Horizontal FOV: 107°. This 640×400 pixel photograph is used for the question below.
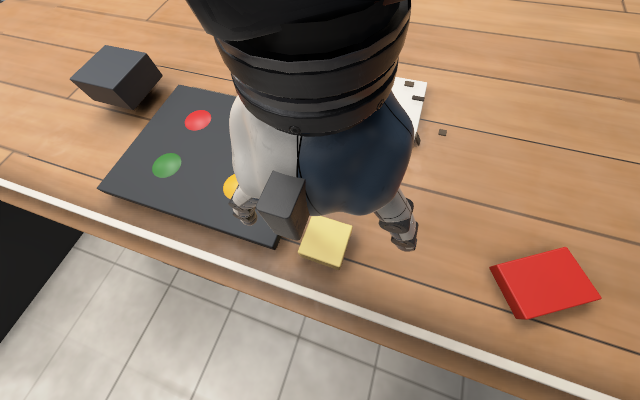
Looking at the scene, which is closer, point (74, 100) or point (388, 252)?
point (388, 252)

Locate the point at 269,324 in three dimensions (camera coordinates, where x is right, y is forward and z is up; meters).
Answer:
(-0.220, 1.049, -0.543)

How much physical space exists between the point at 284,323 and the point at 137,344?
2.113 ft

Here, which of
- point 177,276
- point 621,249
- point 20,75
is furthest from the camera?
point 177,276

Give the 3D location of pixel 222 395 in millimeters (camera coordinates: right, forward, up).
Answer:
(-386, 952, -774)

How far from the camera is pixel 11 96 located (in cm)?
48.0

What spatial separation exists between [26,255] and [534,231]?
1.782 meters

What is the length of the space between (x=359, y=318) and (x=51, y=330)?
1.561 m

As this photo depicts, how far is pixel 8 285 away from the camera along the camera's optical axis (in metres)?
1.047

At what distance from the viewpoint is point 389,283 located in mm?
296

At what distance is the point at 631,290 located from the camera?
0.279 metres

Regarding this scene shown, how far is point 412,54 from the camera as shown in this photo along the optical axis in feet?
1.537

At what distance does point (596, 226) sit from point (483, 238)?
146mm

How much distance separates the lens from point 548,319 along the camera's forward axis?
271 millimetres

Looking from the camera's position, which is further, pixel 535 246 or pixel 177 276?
pixel 177 276

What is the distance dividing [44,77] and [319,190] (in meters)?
0.743

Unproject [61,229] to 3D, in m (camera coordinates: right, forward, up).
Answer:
(-1.267, 1.179, -0.145)

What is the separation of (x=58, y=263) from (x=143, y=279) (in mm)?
467

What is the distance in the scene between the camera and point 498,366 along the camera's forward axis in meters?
0.232

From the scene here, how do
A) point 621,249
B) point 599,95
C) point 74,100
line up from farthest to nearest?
point 74,100 > point 599,95 > point 621,249

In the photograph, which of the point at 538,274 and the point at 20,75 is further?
the point at 20,75

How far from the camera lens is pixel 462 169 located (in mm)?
357

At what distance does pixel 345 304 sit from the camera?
261mm
